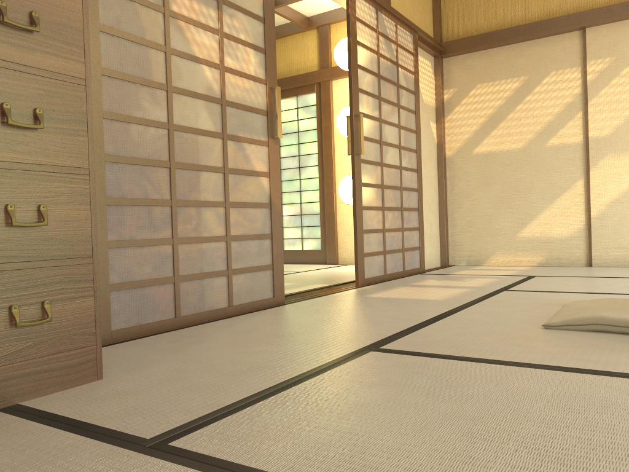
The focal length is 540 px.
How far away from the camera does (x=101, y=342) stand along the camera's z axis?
168 cm

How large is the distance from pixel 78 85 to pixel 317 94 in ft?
17.3

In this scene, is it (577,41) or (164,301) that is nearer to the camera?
(164,301)

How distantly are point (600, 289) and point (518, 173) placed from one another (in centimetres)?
230

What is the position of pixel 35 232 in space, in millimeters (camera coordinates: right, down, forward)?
(-776, -11, 1517)

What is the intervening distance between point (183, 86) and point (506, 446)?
7.20 ft

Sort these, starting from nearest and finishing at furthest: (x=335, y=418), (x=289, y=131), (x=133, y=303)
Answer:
(x=335, y=418) < (x=133, y=303) < (x=289, y=131)

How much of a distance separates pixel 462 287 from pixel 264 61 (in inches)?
77.9

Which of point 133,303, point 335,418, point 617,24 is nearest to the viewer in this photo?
point 335,418

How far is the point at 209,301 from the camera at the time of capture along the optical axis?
2.77 meters

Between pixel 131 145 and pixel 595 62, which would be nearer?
pixel 131 145

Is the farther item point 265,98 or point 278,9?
point 278,9

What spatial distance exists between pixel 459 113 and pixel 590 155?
4.48 ft

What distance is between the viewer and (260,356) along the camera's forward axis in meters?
1.92

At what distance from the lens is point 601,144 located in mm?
5039

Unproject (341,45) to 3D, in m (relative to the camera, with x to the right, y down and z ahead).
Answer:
(0.28, -1.96, 5.60)

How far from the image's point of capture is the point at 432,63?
577 centimetres

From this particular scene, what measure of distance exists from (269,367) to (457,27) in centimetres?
504

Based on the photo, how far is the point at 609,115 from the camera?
16.4ft

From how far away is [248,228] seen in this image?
3.04 metres

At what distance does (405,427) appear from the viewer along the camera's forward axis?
1.20 m

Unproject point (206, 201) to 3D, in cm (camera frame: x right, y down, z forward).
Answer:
(-55, -18, 275)

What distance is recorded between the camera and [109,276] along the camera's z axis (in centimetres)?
228
